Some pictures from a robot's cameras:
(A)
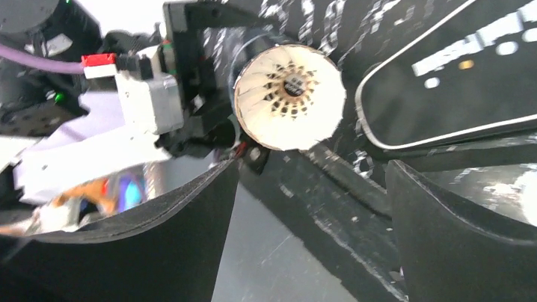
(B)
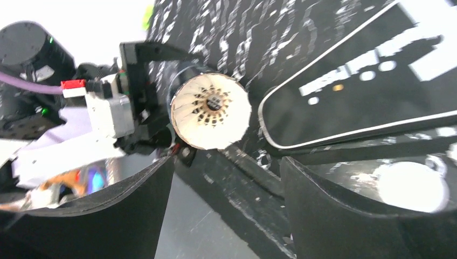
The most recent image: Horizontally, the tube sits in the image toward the left.
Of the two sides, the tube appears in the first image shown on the left.
